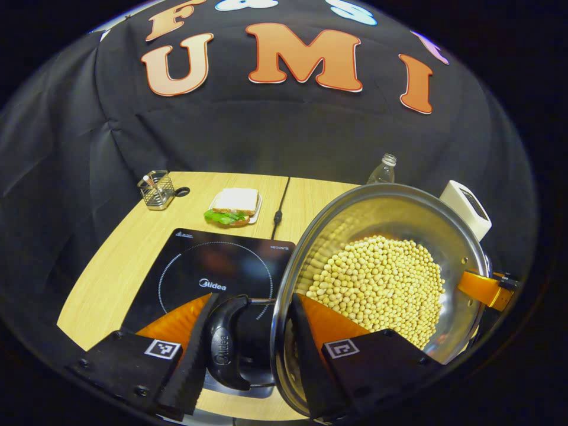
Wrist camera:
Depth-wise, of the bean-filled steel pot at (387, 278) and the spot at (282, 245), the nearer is the bean-filled steel pot at (387, 278).
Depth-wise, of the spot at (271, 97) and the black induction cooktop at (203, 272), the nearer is the black induction cooktop at (203, 272).
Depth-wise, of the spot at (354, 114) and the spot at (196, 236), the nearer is the spot at (196, 236).
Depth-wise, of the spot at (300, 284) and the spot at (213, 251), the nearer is the spot at (300, 284).
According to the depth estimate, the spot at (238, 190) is 50cm from the camera.
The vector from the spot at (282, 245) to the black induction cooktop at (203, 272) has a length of 15cm.
